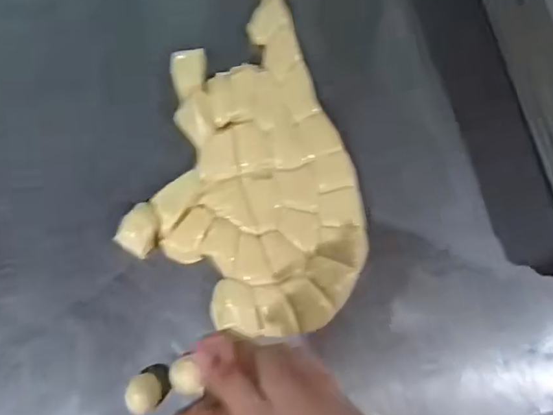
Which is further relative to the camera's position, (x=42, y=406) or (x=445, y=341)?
(x=445, y=341)

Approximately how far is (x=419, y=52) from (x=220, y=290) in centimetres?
40.0

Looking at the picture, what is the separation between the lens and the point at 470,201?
630 millimetres

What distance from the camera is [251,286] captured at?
1.845 feet

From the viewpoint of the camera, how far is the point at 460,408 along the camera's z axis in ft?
1.93

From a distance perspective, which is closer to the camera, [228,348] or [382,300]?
[228,348]

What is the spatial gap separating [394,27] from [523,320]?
1.279ft

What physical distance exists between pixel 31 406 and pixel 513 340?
0.52 metres

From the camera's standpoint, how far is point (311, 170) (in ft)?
1.99

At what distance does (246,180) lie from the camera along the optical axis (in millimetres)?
601

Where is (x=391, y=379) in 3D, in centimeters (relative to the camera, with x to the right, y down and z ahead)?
(12.0, 17.9, 57.5)

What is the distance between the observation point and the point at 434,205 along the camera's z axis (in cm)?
63.2

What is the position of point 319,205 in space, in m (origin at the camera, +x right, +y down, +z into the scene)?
(0.049, -0.005, 0.599)

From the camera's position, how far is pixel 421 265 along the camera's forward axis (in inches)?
23.37

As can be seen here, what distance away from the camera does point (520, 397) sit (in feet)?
1.96

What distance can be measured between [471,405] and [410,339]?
0.09m

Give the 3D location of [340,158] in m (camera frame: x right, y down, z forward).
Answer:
(0.074, -0.061, 0.609)

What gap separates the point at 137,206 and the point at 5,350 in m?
0.20

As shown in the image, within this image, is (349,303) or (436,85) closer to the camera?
(349,303)

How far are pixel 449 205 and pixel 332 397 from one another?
13.26 inches

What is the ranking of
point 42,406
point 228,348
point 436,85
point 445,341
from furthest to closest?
point 436,85 > point 445,341 > point 42,406 > point 228,348

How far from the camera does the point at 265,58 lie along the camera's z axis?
2.105 feet

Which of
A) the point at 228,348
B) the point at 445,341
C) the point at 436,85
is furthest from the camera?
the point at 436,85
